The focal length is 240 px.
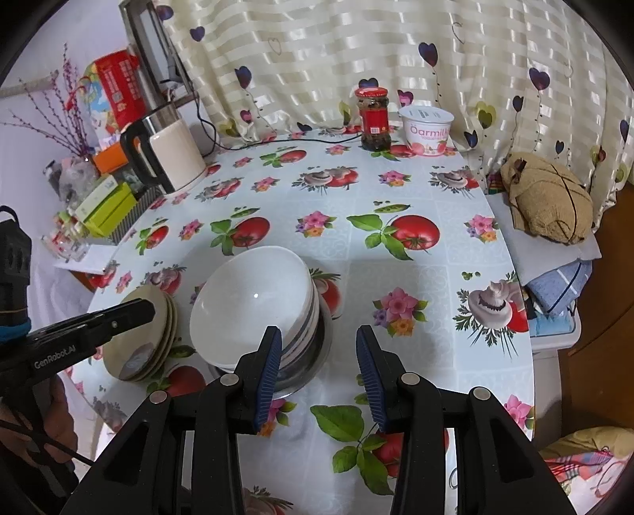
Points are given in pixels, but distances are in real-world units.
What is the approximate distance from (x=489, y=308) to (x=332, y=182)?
32.0 centimetres

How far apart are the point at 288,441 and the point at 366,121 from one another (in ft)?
1.713

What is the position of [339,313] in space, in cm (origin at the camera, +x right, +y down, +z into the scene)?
(2.4, 4.6, 25.5)

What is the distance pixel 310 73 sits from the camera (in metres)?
0.448

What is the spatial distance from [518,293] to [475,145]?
0.417 metres

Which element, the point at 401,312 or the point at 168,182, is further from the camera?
the point at 168,182

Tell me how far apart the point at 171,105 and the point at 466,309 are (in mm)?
703

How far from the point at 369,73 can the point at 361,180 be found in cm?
29.0

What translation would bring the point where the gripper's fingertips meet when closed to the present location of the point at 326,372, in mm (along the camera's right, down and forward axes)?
(8, 62, 89)

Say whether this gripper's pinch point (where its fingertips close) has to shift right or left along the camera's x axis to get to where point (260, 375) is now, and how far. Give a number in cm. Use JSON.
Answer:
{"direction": "left", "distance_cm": 2.1}

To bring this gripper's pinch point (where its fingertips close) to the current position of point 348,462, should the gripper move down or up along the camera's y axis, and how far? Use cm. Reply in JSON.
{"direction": "down", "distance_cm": 13.0}

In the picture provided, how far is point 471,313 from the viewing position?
0.218 m

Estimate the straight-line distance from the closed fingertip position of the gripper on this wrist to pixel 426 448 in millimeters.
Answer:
89

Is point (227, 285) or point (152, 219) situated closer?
point (227, 285)

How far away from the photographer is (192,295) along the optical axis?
0.315 metres

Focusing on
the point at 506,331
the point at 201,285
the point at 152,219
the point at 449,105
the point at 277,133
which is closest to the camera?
the point at 506,331

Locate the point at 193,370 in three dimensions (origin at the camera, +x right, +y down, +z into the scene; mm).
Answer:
(-145, 119, 244)

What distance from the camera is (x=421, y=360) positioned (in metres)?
0.205

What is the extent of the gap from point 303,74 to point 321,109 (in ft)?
0.364

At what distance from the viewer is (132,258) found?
1.374 ft

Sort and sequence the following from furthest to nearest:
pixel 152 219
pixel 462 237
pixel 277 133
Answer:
pixel 277 133
pixel 152 219
pixel 462 237

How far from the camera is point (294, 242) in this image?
0.335 meters

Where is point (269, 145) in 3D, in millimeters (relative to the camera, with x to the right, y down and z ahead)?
(-127, -336, 595)

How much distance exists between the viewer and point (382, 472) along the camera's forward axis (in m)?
0.149

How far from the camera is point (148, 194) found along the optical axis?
55.8 centimetres

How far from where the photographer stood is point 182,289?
32.5 centimetres

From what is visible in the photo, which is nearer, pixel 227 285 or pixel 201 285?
pixel 227 285
